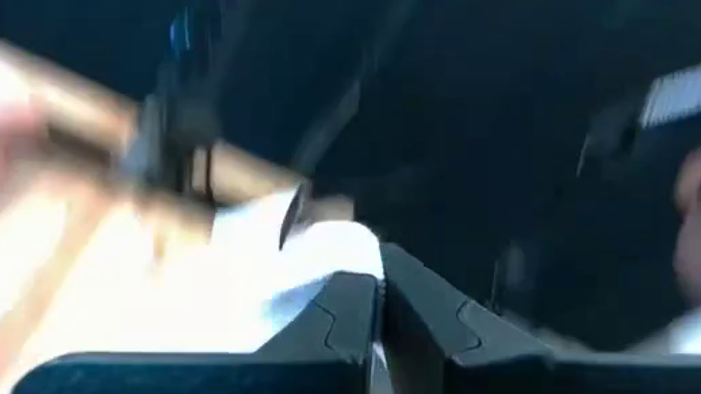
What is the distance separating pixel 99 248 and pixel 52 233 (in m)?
0.056

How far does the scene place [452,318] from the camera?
0.068 metres

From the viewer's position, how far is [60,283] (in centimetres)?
48.9

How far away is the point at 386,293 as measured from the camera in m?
0.089

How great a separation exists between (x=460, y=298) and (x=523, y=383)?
0.113 ft

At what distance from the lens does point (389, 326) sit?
9.1 cm

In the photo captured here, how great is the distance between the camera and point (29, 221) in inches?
20.47

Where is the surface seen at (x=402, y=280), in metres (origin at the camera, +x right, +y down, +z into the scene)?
(0.010, 0.016, 0.084)

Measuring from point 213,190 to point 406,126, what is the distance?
364 millimetres

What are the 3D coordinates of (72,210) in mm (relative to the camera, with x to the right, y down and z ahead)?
(-364, 18, 562)

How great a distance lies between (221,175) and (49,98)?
0.281 meters

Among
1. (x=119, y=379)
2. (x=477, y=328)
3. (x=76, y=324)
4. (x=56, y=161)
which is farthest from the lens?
(x=56, y=161)

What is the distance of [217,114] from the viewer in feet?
2.034

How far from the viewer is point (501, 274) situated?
0.904 m

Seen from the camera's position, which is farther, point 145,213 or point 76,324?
point 145,213

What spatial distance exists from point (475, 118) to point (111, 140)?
0.620 m

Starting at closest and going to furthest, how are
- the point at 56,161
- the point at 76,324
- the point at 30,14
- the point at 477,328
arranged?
1. the point at 477,328
2. the point at 76,324
3. the point at 56,161
4. the point at 30,14

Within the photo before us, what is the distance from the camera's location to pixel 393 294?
8.5 cm

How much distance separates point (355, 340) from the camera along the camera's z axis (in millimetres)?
61

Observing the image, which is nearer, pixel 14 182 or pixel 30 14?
pixel 14 182

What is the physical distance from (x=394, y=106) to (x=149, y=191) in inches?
17.35

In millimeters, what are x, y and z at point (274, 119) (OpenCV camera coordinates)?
(-142, -143, 809)

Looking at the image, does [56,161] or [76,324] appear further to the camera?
[56,161]
